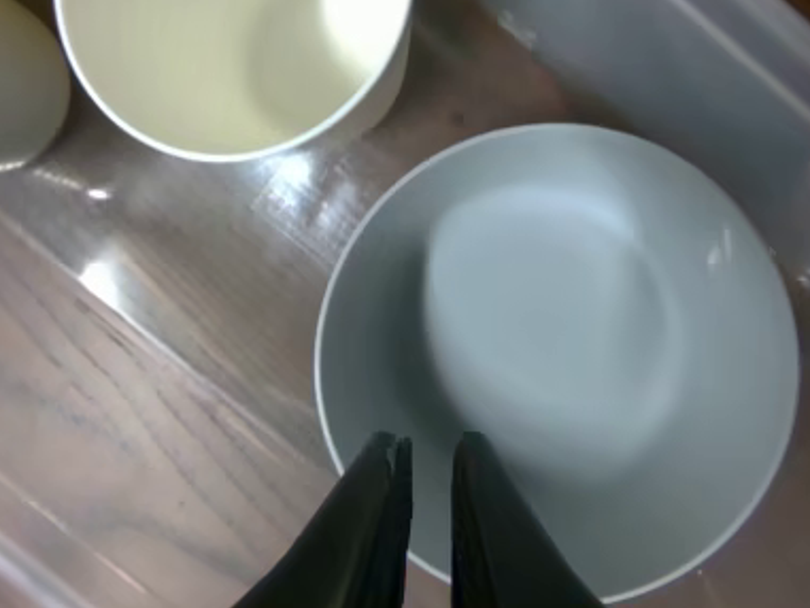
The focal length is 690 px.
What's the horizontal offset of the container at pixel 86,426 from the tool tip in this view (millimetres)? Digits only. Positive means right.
-120

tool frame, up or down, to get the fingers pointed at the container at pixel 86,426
down

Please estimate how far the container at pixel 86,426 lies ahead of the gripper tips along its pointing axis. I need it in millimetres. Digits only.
120

